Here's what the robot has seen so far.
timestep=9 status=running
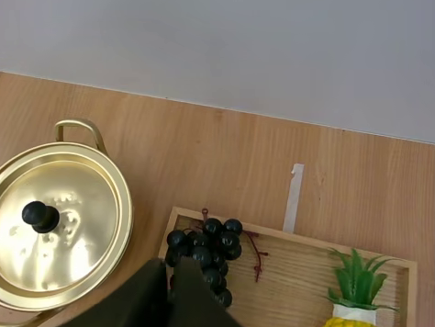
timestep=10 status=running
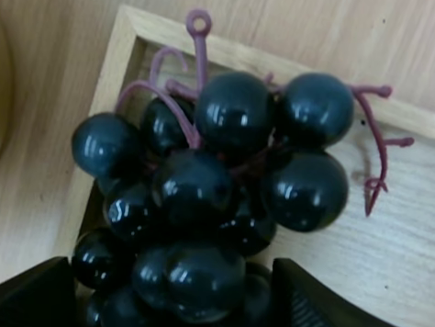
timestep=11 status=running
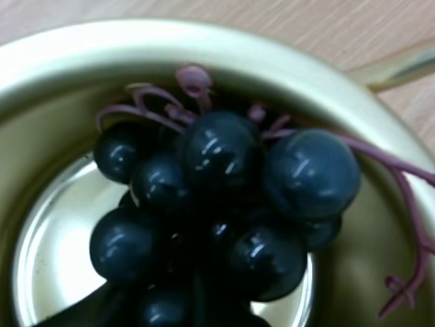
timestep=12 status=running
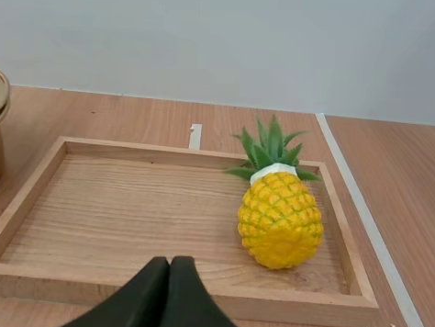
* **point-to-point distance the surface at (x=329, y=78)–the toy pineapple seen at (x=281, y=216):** 29.7cm.
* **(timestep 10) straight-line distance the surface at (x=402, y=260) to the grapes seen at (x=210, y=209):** 9.2cm.
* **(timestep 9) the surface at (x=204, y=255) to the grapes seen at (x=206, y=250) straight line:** 0.6cm.
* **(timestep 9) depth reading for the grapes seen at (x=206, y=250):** 33.5cm.
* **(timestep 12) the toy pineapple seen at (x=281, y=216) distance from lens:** 22.8cm.
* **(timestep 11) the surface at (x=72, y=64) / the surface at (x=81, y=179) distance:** 7.7cm.
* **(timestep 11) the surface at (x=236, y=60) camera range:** 7.3cm.
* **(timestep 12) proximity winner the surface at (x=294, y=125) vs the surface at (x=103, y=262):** The surface at (x=103, y=262).
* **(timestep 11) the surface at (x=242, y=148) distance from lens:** 7.6cm.
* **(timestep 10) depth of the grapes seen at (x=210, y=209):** 8.5cm.
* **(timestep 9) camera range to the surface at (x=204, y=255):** 33.1cm.
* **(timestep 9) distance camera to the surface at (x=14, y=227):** 34.6cm.
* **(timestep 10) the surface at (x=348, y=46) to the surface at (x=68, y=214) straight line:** 12.0cm.
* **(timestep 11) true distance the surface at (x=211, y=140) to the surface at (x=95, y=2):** 9.5cm.
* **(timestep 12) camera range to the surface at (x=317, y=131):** 45.4cm.
